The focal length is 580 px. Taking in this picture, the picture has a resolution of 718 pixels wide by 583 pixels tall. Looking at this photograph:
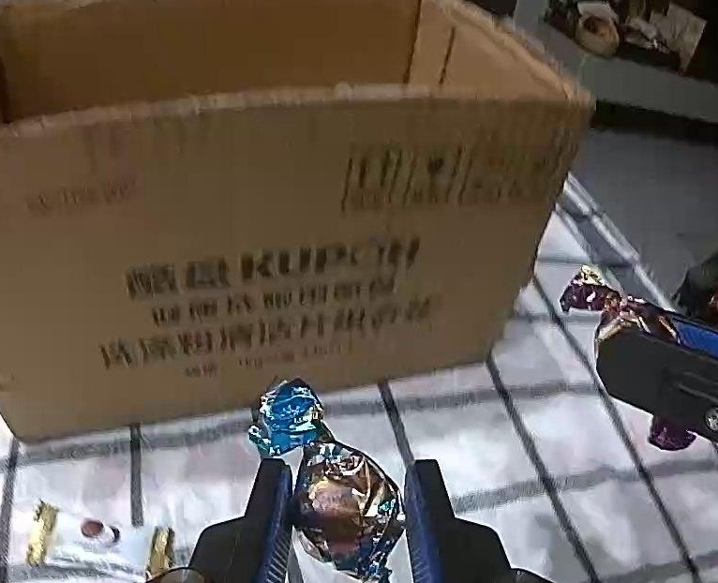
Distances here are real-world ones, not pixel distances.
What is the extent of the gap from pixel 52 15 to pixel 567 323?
0.323 meters

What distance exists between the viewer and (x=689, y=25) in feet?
6.685

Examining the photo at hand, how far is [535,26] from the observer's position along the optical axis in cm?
232.4

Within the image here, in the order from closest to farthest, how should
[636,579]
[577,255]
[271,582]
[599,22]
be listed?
[271,582], [636,579], [577,255], [599,22]

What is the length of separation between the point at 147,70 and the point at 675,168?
248.6 cm

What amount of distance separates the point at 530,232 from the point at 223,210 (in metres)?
0.123

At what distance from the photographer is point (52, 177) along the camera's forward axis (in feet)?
0.461

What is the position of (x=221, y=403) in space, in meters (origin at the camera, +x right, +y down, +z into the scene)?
(-0.060, 0.049, 0.244)

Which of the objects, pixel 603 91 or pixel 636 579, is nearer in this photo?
pixel 636 579

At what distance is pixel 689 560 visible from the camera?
8.62 inches

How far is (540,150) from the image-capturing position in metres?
0.193

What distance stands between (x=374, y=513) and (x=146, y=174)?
10.8 centimetres

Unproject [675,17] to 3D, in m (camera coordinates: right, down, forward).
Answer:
(1.412, -1.252, 2.094)

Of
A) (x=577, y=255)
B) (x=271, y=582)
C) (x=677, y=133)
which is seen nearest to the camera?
(x=271, y=582)

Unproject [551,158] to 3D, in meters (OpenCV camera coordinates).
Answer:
(0.070, -0.049, 0.198)

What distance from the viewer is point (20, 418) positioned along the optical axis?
204 millimetres

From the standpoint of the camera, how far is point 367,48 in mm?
297

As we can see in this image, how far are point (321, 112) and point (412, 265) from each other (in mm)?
79

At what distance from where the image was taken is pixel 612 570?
21.4cm

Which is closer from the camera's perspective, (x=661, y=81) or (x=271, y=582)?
(x=271, y=582)

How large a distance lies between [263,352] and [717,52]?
301.1cm

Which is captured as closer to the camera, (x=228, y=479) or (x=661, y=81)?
(x=228, y=479)

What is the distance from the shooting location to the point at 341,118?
6.30 inches
